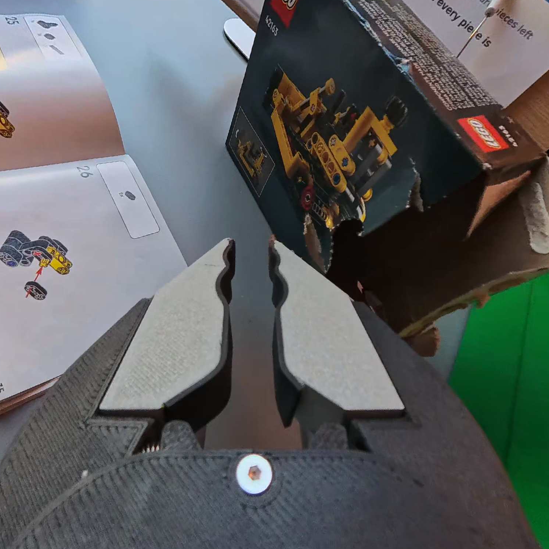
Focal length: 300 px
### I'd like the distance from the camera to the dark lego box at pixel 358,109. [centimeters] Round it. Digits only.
13

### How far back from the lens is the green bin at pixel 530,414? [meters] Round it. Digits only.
0.15

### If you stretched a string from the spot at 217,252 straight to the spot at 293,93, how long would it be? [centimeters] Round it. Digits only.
10

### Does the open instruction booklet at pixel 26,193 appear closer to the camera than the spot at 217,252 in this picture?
no

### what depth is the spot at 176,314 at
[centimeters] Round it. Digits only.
9

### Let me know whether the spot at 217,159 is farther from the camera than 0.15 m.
yes

